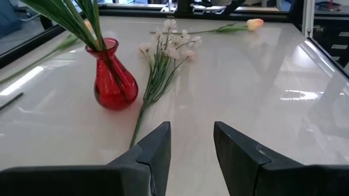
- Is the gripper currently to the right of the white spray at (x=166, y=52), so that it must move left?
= Yes
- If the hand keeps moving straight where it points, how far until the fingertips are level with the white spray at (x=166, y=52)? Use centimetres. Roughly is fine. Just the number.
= 29
